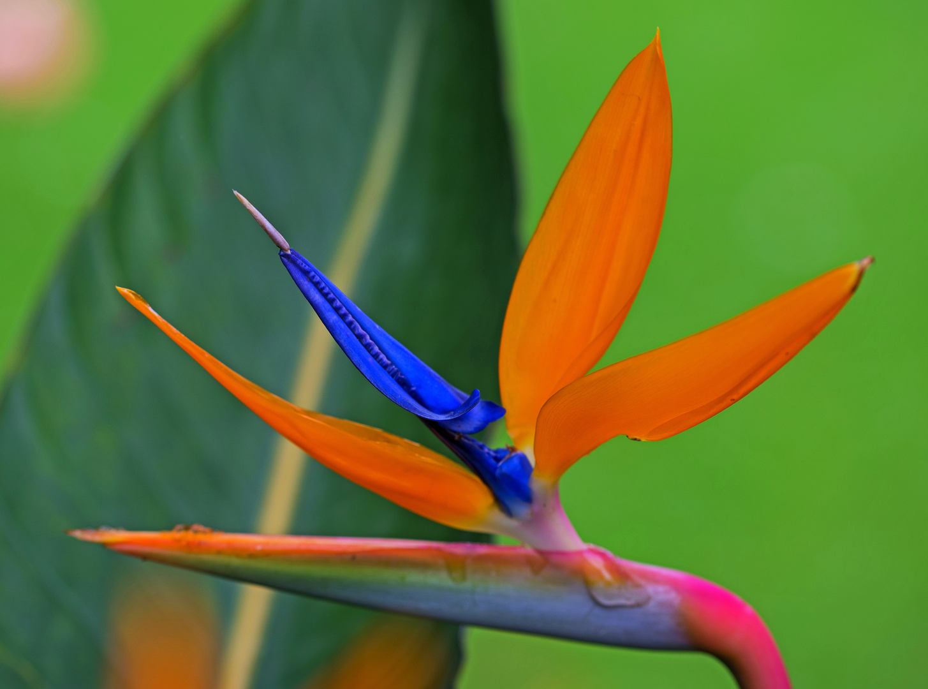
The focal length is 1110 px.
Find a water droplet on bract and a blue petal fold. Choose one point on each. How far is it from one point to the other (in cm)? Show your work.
Water droplet on bract: at (618, 594), depth ≈ 25.1 cm
Blue petal fold: at (388, 356), depth ≈ 24.7 cm
Offset across the image ≈ 7.5 cm
Depth offset = 25.1 - 24.7 = 0.4 cm
Total distance = √(offset across the image² + depth offset²) = √(7.5² + 0.4²) = 7.5 cm
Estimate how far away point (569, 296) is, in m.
0.254
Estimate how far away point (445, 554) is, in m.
0.252
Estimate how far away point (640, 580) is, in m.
0.252
